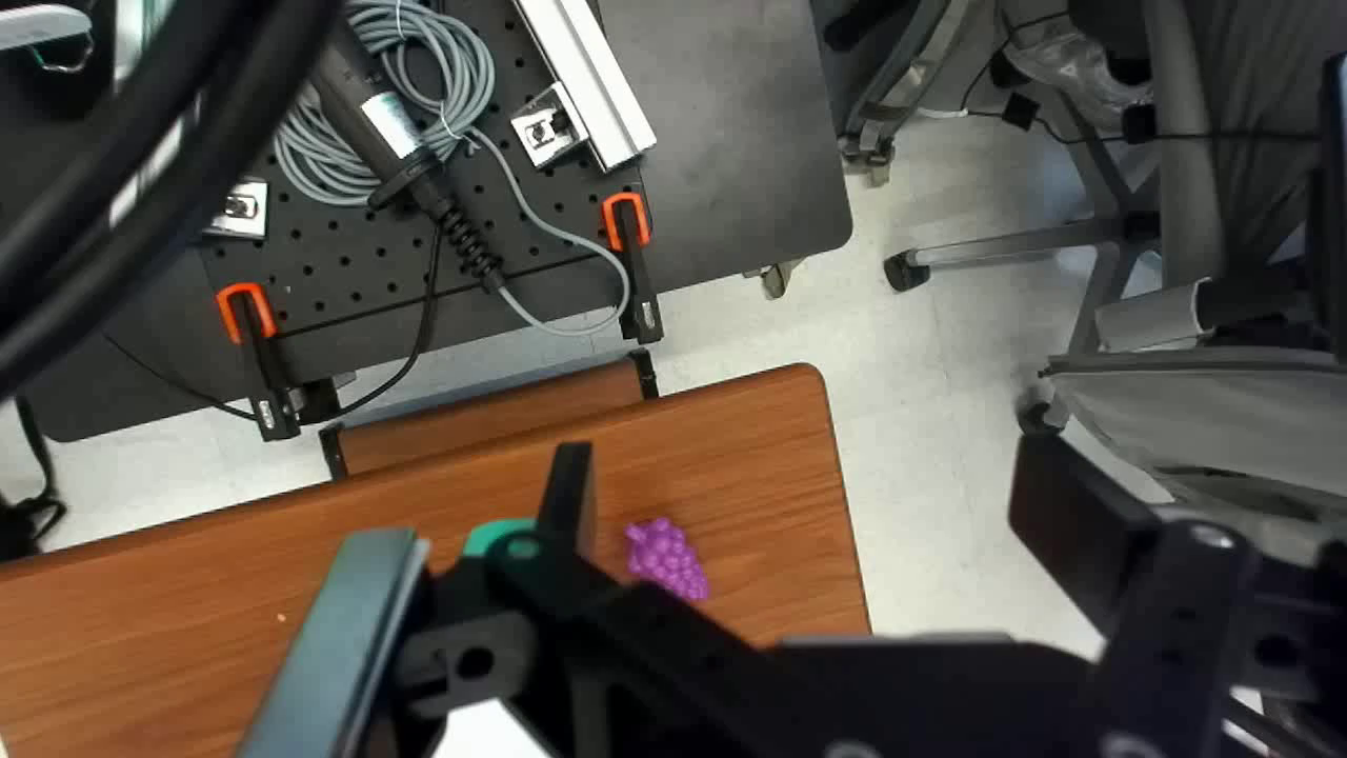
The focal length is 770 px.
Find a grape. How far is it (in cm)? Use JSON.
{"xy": [669, 558], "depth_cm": 53.7}
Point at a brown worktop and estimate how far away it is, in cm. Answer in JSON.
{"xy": [758, 474], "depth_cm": 57.2}
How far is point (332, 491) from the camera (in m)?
0.535
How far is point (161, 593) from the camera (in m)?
0.517
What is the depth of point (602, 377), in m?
0.797
